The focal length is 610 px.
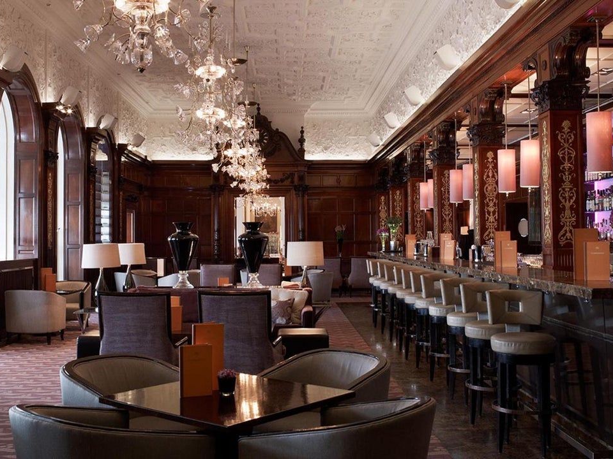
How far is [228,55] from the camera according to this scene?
1151 centimetres

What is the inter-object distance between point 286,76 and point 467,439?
11.1 metres

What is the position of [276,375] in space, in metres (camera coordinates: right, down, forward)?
(-0.16, 0.80, 3.38)

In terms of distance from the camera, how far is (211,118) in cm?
815

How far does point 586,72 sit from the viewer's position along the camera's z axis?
5.65 metres

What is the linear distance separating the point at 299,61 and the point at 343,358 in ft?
34.5

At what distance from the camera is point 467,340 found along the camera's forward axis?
192 inches

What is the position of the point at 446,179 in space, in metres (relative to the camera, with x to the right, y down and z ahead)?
(2.32, -0.83, 10.18)

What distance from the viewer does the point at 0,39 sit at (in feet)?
27.4

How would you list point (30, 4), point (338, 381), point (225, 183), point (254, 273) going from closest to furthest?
1. point (338, 381)
2. point (254, 273)
3. point (30, 4)
4. point (225, 183)

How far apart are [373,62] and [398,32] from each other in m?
1.95

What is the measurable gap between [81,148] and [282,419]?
973 cm

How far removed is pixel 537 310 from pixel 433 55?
674 centimetres

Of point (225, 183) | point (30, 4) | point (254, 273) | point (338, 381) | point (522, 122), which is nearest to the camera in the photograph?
point (338, 381)

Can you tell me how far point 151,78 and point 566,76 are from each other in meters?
10.7

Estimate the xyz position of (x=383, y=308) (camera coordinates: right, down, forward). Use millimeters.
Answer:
(1195, 1225, 9562)

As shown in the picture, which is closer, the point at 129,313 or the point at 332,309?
the point at 129,313

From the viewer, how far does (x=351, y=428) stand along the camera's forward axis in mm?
2046

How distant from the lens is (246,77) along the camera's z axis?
46.6ft

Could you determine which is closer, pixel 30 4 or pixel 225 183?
pixel 30 4

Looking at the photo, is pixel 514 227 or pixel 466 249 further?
pixel 514 227

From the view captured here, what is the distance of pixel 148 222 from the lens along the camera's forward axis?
55.0ft

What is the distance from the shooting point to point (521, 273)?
500 centimetres
